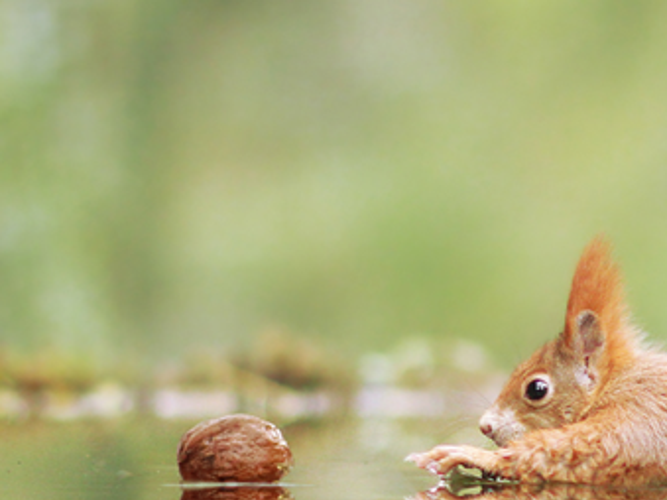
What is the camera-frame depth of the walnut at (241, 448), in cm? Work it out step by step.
Edges: (176, 453), (292, 453)
Physical span across the line of sight ≈ 3.9 cm
Span in the image = 292 − 176 = 116 px
Focal length ≈ 18910 px
Depth = focal length × physical span ÷ span in the image = 18910 × 3.9 ÷ 116 = 635.8 cm
